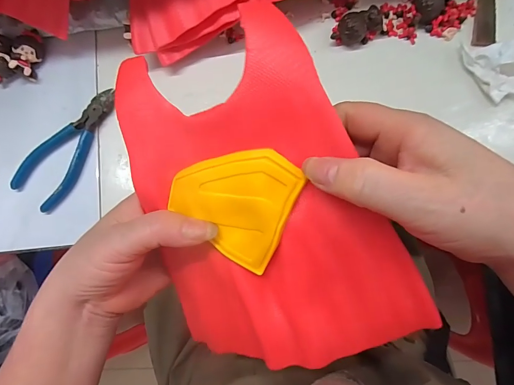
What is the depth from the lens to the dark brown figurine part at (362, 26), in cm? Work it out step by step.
Opposite edges: (338, 33), (383, 20)
Real size across the view ≈ 4.2 cm
Size in pixels = sqrt((383 - 338)^2 + (33 - 20)^2) = 47 px
Focal length ≈ 330 px
Depth = focal length * real size / size in pixels = 330 * 4.2 / 47 = 29.5 cm
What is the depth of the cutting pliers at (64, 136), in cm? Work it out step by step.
Opposite edges: (99, 93), (20, 189)
Real size across the view ≈ 11.6 cm
Size in pixels = sqrt((99 - 20)^2 + (189 - 93)^2) = 124 px
Depth = focal length * real size / size in pixels = 330 * 11.6 / 124 = 30.9 cm
